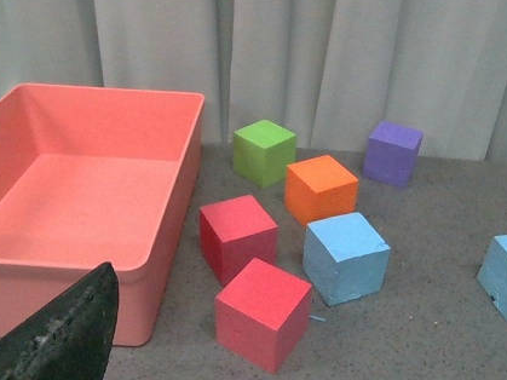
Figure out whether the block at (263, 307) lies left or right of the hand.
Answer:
left
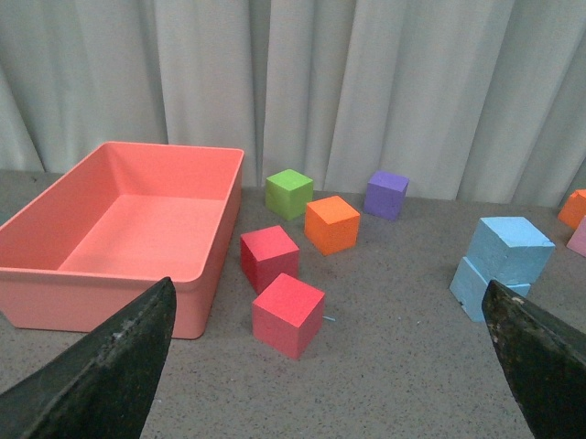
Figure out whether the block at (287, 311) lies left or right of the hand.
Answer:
left
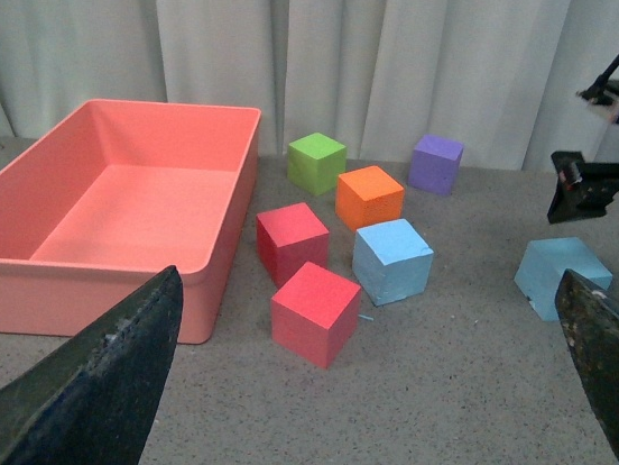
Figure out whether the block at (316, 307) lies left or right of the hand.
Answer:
left
